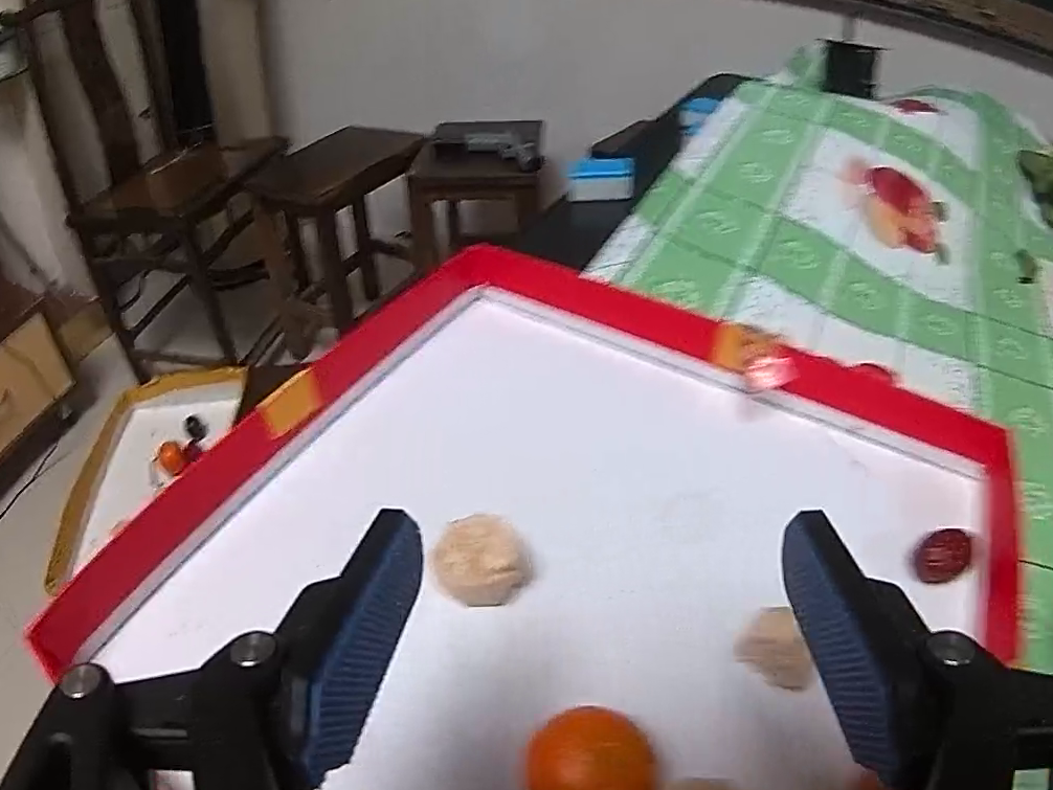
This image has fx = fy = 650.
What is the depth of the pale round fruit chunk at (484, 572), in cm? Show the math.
True size ~ 2.8 cm
Opposite edges: (458, 520), (500, 604)
Size in the image = sqrt((500 - 458)**2 + (604 - 520)**2) = 94 px
Depth = focal length * true size / size in the image = 650 * 2.8 / 94 = 19.4 cm
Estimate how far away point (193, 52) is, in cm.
126.3
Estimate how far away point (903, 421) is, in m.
0.251
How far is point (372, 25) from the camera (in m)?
1.511
